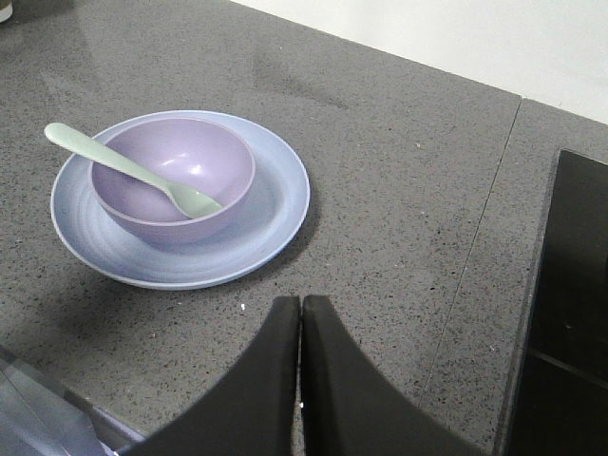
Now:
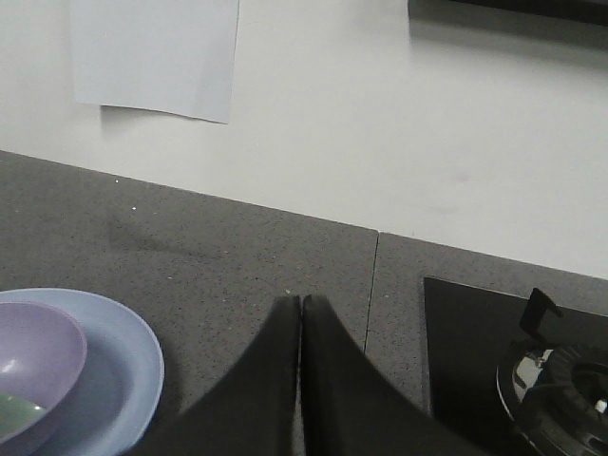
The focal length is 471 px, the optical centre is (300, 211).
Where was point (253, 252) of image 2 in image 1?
[388, 103]
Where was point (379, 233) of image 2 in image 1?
[522, 99]
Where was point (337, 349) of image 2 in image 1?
on the gripper
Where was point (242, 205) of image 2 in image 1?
[382, 55]
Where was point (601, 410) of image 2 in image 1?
out of view
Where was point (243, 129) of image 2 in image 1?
out of view
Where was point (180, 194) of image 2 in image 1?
[322, 37]
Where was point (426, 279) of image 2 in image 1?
[562, 152]
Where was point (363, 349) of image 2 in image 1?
[483, 206]
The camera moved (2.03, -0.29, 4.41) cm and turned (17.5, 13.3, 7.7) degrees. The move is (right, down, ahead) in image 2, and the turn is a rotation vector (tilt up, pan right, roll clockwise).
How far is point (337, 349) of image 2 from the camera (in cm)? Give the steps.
Match in image 1: it moves with the camera, so can't triangulate
Depth ≈ 8.9 cm
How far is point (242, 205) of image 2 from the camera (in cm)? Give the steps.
Match in image 1: (382, 55)
Lens distortion: small
With the camera's turn undone = (382, 55) rotated by (-17.5, -13.3, -7.7) degrees = (259, 203)
Disparity in x = 259 - 242 = 17 px
Pixels from centre = 259 - 300 = -41 px
Depth = (focal length × move right - pixels from centre × move ahead) / disparity = (471 × 2.03 - (-41) × 4.41) / 17 = (956.13 - (-180.81)) / 17 = 1136.94 / 17 = 66.9 cm
